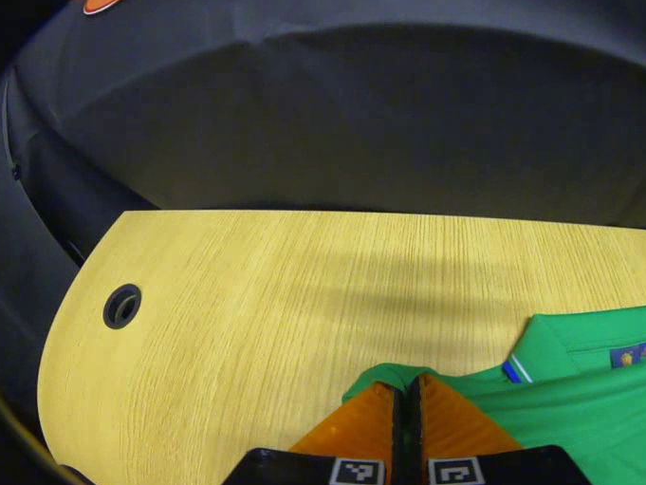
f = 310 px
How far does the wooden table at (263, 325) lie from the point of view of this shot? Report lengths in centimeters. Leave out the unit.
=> 20.3
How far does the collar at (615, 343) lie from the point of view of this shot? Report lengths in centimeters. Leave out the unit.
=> 11.6
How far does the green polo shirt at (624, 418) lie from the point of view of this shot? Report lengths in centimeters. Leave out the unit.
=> 7.8
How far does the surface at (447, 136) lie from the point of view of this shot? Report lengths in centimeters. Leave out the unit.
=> 18.9
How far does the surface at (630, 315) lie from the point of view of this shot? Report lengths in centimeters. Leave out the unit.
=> 12.2
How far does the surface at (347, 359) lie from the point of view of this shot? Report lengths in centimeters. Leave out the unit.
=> 17.2
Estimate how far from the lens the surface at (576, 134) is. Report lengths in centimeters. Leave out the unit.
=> 14.7
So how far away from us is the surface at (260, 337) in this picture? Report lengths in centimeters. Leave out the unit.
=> 19.7
